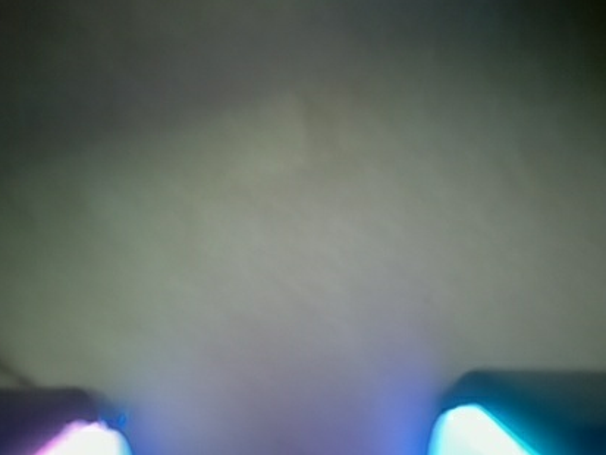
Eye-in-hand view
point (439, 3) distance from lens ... 0.08m
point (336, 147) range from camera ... 0.08m
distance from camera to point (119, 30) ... 0.08m
